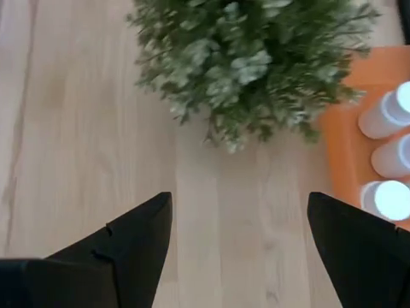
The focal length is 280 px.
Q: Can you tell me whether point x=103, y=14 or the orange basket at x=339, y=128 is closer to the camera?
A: the orange basket at x=339, y=128
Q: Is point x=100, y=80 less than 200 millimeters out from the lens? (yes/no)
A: no
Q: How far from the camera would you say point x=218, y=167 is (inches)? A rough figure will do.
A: 13 inches
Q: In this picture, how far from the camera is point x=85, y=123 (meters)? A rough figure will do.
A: 0.34 meters
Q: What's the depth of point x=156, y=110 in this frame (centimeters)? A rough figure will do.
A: 34 centimeters
